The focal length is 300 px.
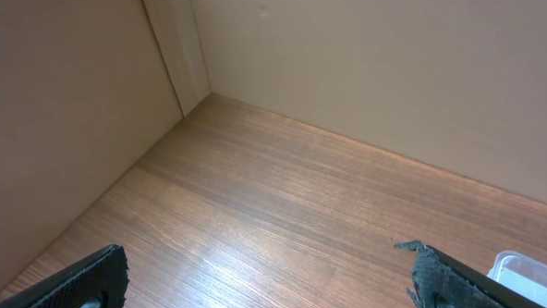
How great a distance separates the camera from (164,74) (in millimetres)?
661

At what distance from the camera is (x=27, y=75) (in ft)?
1.430

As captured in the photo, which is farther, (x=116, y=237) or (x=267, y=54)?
(x=267, y=54)

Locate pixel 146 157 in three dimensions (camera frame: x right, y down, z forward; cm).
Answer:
(-28.7, 0.8, 67.6)

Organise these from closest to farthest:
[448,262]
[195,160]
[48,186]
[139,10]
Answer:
1. [448,262]
2. [48,186]
3. [139,10]
4. [195,160]

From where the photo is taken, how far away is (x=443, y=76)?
0.466 metres

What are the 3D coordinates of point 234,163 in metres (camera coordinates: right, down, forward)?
(-0.084, 0.020, 0.645)

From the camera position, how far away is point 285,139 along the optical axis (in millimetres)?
682

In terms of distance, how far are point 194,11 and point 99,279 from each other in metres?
0.677

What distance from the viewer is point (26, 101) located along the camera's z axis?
44.6 centimetres

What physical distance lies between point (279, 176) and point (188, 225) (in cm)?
20.0

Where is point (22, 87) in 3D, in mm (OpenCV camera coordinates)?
(-369, -98, 435)

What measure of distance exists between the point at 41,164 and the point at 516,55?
2.420ft

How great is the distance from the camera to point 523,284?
1.275 ft

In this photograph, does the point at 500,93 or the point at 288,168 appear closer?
the point at 500,93

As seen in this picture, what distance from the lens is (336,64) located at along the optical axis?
1.811 ft

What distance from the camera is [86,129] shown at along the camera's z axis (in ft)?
1.795

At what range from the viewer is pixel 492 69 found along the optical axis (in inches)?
16.62

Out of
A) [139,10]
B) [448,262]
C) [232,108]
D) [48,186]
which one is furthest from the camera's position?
[232,108]

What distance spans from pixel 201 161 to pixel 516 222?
1.970 feet

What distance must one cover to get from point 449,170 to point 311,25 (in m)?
0.386

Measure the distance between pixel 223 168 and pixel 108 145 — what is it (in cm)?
23.4

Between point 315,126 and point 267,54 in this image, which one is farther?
point 315,126
